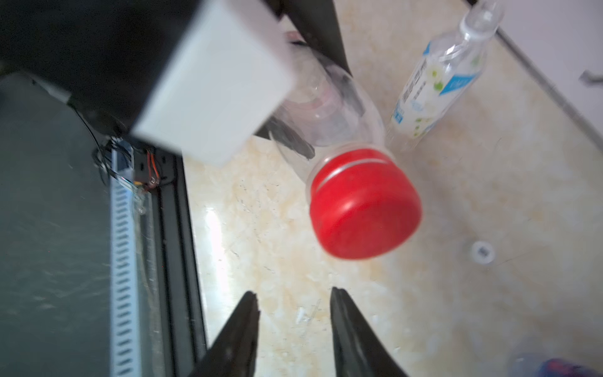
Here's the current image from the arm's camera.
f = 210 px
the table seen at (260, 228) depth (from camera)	35 cm
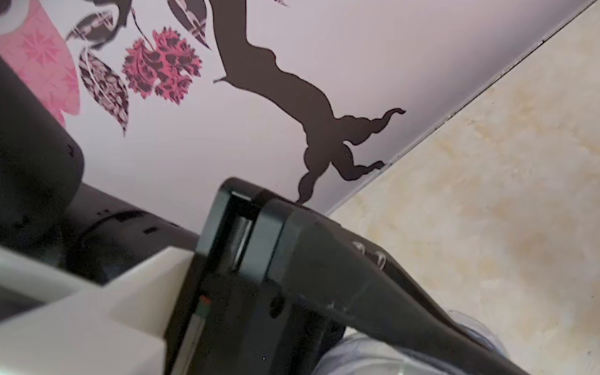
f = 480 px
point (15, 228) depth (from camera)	17 cm
